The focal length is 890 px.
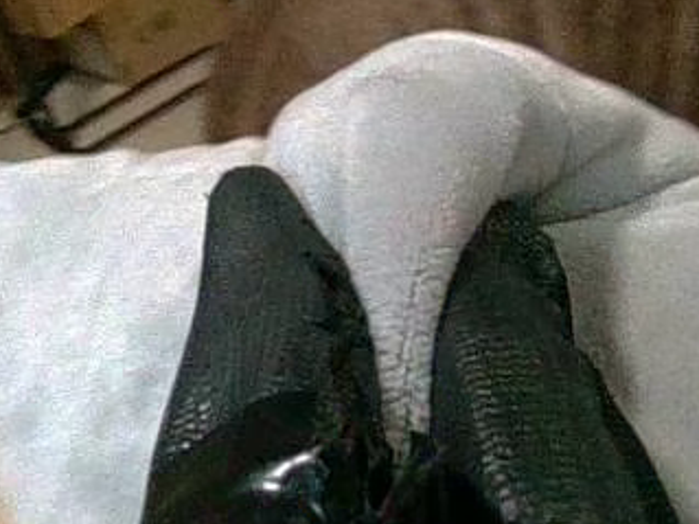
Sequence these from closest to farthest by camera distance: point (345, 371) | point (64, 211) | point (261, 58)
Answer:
1. point (345, 371)
2. point (64, 211)
3. point (261, 58)

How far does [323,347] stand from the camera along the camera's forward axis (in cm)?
6.5

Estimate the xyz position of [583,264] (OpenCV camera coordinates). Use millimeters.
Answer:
(25, 0, 98)

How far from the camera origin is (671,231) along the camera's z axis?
9.4cm

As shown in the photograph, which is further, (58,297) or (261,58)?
(261,58)

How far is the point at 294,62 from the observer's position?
0.687m

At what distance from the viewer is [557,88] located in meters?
0.094

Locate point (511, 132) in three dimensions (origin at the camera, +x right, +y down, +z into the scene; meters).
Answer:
(0.015, -0.012, 0.085)

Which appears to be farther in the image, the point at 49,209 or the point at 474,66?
the point at 49,209

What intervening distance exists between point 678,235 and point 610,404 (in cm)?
3.5

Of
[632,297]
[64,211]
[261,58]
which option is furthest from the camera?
[261,58]

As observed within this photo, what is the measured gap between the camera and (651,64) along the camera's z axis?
0.664m

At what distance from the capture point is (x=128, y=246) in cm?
11.2

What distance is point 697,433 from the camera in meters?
0.088

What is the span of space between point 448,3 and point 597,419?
66.4cm

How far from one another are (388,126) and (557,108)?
2.4cm

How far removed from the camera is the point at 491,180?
8.2 centimetres

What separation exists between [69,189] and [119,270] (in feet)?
0.072

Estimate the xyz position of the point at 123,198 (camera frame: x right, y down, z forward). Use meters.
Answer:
(-0.030, -0.008, 0.117)

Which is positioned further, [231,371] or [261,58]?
[261,58]

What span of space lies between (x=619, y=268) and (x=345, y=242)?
0.036 meters

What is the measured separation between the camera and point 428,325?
69mm

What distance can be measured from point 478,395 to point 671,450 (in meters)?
0.033
